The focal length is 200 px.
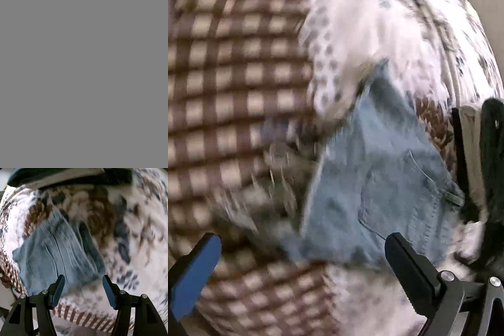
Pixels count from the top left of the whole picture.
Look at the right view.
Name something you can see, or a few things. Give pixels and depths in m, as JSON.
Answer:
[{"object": "back pocket", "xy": [400, 202], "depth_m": 0.310}, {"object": "jeans", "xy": [378, 189], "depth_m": 0.283}, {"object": "stringy torn hem", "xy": [268, 189], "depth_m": 0.203}]

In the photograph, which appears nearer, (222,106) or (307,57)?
(222,106)

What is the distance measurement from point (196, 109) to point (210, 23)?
0.109m

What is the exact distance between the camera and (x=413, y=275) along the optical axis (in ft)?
0.240

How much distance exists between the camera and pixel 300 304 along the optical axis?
0.248 meters

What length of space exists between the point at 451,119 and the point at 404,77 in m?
0.183

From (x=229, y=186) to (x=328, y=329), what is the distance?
0.328m

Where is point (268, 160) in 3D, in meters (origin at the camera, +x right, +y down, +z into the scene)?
(-0.072, -0.008, 0.205)

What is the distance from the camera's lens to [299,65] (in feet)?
0.721

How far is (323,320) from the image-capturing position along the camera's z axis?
0.279 metres

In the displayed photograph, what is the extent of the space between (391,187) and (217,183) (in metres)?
0.240

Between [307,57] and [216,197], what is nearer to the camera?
[216,197]

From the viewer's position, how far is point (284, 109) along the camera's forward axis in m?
0.213

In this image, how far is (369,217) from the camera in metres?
0.272

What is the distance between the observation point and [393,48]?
0.333 meters

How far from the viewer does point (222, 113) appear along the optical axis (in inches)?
6.76

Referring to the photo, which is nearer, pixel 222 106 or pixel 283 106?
pixel 222 106

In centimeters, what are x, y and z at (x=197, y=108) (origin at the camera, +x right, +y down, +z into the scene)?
(-13.4, -6.2, 15.6)
